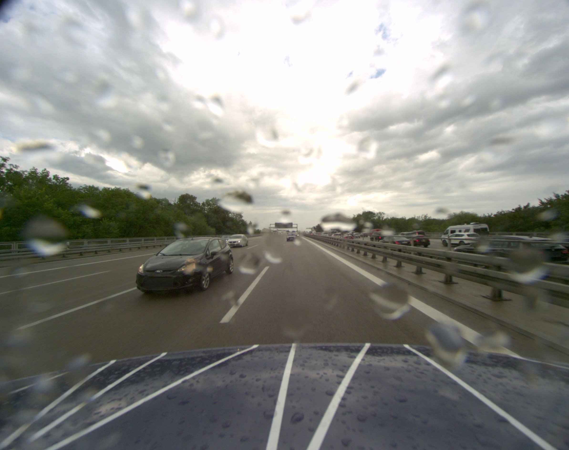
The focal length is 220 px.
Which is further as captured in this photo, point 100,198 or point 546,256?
point 100,198

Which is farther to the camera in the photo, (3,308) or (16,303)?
(16,303)

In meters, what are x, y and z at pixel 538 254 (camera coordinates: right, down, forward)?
(10.36, 1.20, 8.24)

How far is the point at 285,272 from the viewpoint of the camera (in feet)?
28.7

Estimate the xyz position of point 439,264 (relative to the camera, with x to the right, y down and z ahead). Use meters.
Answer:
(7.61, 1.93, 10.18)

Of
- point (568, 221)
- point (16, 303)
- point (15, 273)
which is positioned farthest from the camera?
point (568, 221)

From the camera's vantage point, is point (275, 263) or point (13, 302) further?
point (275, 263)

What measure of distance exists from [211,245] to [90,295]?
3575 millimetres

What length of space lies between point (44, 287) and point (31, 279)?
9.24 ft

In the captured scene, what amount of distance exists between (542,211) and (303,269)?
57.5 metres

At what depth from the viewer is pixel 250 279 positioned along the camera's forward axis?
7.85 metres

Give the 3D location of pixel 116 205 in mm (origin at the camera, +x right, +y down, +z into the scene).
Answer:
(-24838, -2860, 33801)

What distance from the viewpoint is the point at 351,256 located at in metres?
12.5

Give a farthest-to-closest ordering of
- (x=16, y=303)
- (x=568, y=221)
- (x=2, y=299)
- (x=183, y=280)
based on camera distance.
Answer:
(x=568, y=221) → (x=2, y=299) → (x=16, y=303) → (x=183, y=280)

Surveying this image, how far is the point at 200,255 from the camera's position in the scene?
23.2 feet

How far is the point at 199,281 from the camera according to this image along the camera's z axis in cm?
567

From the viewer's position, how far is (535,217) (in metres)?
36.9

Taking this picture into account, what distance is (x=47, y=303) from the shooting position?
19.2 feet

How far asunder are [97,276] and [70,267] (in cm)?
516

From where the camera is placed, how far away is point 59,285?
8131 mm

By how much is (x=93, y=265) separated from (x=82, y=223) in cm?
1653

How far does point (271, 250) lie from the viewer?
66.3 ft

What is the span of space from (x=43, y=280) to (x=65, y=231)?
59.8 ft
